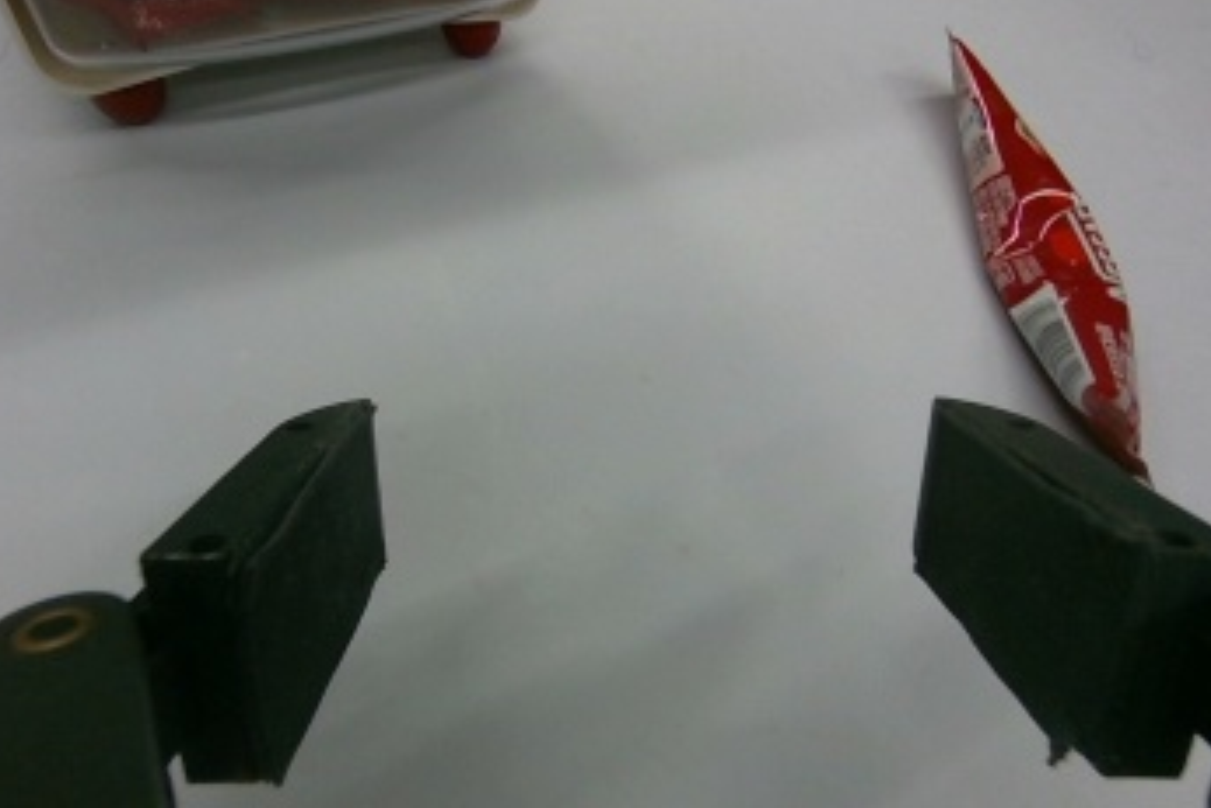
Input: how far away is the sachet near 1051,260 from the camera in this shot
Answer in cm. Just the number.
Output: 17.2
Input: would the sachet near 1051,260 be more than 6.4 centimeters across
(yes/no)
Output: No
